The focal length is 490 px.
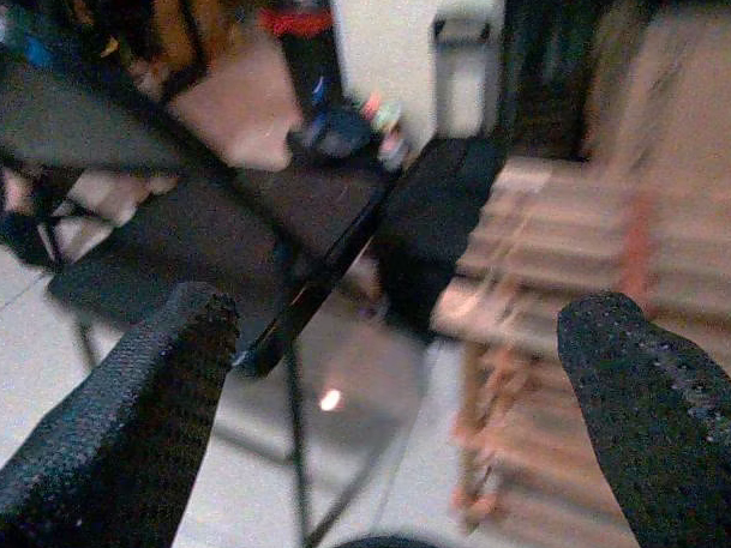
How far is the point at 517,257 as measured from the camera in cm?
41.3

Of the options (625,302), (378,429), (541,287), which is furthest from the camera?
(378,429)

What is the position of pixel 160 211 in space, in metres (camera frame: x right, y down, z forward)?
(-0.323, -0.098, 0.756)

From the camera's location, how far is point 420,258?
815mm

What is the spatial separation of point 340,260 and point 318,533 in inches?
16.43

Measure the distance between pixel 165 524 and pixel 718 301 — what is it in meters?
0.40

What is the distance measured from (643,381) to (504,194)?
1.423ft

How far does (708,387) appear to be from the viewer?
64mm

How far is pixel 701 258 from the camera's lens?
38.1 cm

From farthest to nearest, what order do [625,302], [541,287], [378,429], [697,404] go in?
[378,429]
[541,287]
[625,302]
[697,404]

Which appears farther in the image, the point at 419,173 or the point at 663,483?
the point at 419,173

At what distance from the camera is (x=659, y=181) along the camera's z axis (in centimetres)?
44.4

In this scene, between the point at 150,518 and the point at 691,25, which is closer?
the point at 150,518

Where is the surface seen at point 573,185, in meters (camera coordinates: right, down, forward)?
(0.208, -0.089, 0.481)

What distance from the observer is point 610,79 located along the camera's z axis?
1.669ft

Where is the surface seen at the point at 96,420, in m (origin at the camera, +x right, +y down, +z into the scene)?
(-0.034, 0.018, 0.061)

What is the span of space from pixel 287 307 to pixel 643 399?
1.499ft

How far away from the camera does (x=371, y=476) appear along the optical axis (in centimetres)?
76.9

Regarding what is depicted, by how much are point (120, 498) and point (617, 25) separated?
1.836 feet

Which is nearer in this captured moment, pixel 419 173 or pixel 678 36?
pixel 678 36

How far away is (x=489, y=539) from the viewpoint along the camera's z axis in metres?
0.68

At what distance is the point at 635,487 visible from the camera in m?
0.08

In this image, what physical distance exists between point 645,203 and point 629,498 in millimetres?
410
